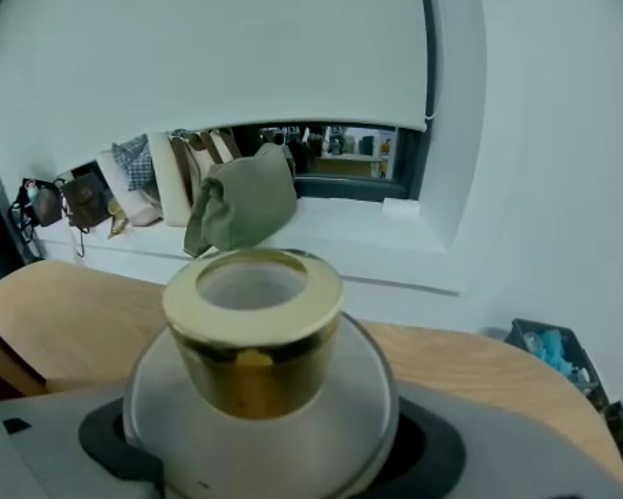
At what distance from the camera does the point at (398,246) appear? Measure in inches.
About 17.3 inches

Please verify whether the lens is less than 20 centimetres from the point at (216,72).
Nope

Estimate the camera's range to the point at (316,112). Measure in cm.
About 49.4 centimetres

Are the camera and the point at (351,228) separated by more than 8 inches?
Yep

